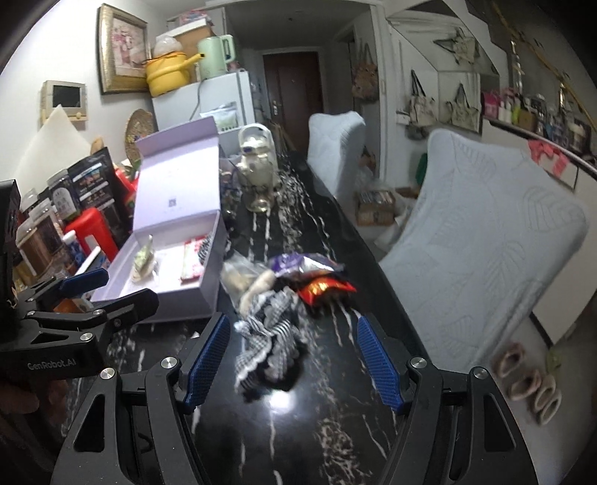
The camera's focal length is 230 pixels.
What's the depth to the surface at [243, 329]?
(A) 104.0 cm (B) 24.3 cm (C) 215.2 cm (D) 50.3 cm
(B) 24.3 cm
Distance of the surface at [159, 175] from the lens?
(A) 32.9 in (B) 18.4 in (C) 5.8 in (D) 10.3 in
(B) 18.4 in
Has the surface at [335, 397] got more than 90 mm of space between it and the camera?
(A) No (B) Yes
(B) Yes
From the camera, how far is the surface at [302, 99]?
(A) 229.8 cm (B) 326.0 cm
(B) 326.0 cm
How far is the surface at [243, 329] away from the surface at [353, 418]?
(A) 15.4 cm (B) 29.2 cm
(A) 15.4 cm
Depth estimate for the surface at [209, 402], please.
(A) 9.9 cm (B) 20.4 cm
(B) 20.4 cm
